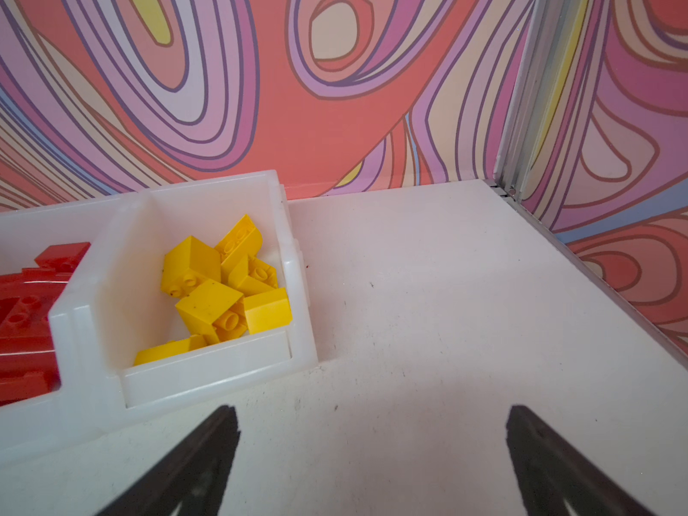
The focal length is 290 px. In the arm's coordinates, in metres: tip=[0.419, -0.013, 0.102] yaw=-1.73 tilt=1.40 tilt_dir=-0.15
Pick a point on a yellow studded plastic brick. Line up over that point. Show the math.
Yellow studded plastic brick: pixel (193, 260)
Spot straight below the gripper: (370, 515)
Offset right in the image ≈ -0.142 m
Offset up in the image ≈ 0.145 m
Image right, in the arm's axes = (cos(yaw), sin(yaw)) = (cos(-1.73), sin(-1.73)) = (-0.159, -0.987)
Image up, in the arm's axes = (-sin(yaw), cos(yaw)) = (0.987, -0.159)
Move = offset right * image right + offset up * image up = -0.142 * (-0.159, -0.987) + 0.145 * (0.987, -0.159) = (0.166, 0.117) m
Goal = tip + move = (0.419, -0.013) + (0.166, 0.117) = (0.585, 0.104) m
Distance to move = sqrt(0.166^2 + 0.117^2) = 0.203 m
Lined up to begin with (within 0.02 m)? 0.203 >= 0.02, so no
